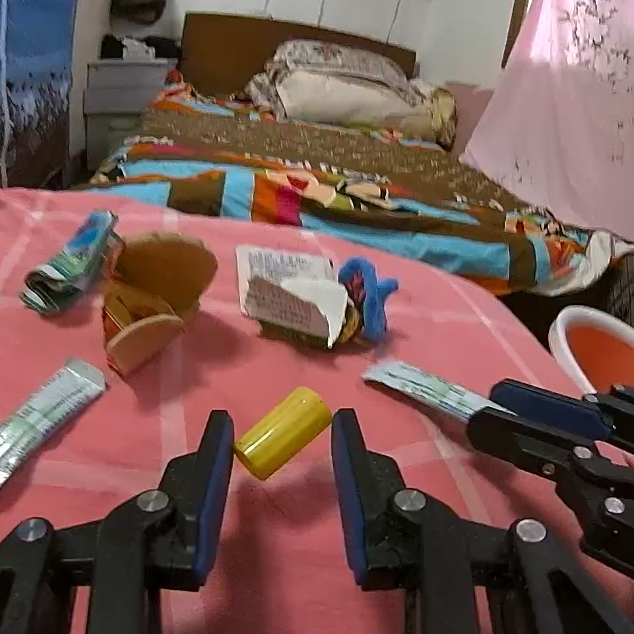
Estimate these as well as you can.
By true physical size, the smaller of the blue-green packet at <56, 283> and the yellow cap at <302, 417> is the yellow cap.
The vertical direction in the picture that takes the blue-green packet to the yellow cap at <302, 417> is down.
Horizontal move in the image needed to bring the yellow cap at <302, 417> to the blue-green packet: left.
the yellow cap at <302, 417> is the destination; in depth from the camera, the blue-green packet goes closer
